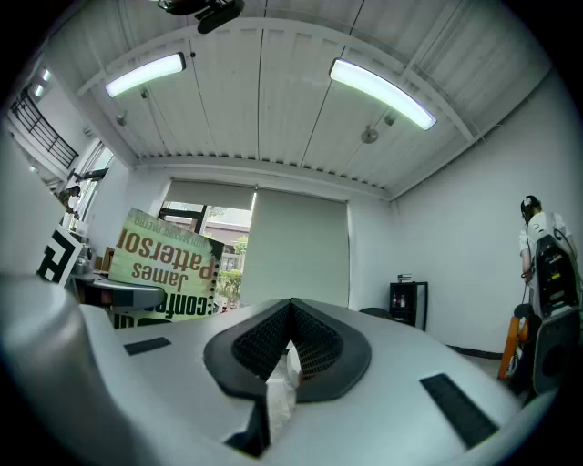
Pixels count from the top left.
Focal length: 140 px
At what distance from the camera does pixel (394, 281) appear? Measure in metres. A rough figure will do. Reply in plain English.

I'd say 2.1 m.

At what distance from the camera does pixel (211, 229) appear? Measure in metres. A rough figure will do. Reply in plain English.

I'd say 2.3 m.

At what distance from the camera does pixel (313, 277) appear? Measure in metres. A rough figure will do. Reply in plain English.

I'd say 2.1 m.

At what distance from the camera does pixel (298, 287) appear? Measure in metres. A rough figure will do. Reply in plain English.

I'd say 2.0 m.

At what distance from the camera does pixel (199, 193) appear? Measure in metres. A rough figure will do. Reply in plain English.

I'd say 2.2 m.

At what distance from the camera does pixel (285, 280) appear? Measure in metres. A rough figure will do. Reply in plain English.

I'd say 2.0 m.

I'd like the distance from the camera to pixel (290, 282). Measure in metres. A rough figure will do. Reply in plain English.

Looks like 2.0 m.

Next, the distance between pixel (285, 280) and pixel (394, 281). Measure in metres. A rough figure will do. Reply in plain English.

Somewhere around 2.0 m.

